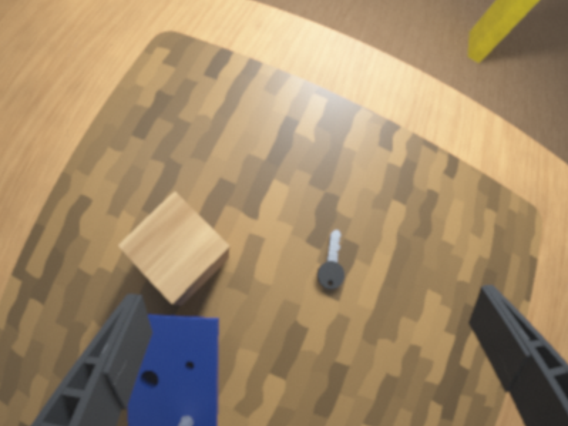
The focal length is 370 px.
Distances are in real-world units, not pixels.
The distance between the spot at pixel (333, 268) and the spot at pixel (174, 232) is 10.6 centimeters.
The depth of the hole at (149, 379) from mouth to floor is 1.3 centimeters.
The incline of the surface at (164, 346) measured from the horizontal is 0°.
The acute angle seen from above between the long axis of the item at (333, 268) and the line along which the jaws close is 71°.
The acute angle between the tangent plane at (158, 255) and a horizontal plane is 0°.
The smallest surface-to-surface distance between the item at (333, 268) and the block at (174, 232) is 5.8 centimeters.
